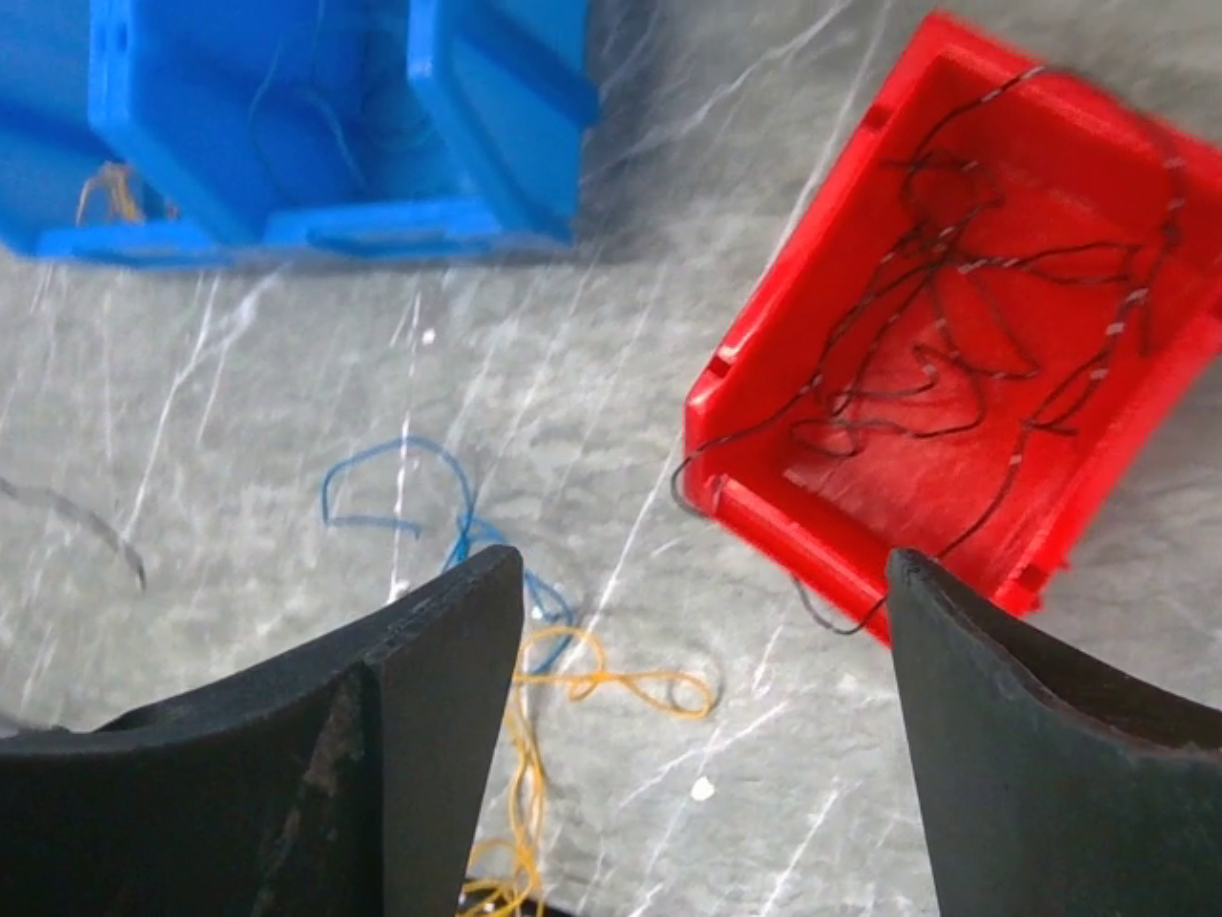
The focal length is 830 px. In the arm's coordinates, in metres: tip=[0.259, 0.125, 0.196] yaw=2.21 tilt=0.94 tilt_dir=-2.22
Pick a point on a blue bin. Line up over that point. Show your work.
Blue bin: pixel (151, 132)
Spot straight below the gripper: (889, 509)
Error right in the image: about -0.262 m
Error up in the image: about 0.145 m
Image right, in the arm's axes = (cos(yaw), sin(yaw)) = (cos(2.21), sin(2.21)) = (-0.597, 0.803)
Image up, in the arm's axes = (-sin(yaw), cos(yaw)) = (-0.803, -0.597)
Move = error right * image right + error up * image up = -0.262 * (-0.597, 0.803) + 0.145 * (-0.803, -0.597) = (0.040, -0.297) m
New position = tip + move = (0.259, 0.125) + (0.040, -0.297) = (0.299, -0.172) m
Distance to move = sqrt(0.040^2 + (-0.297)^2) = 0.300 m
Lined up to begin with (within 0.02 m)? 0.300 >= 0.02, so no
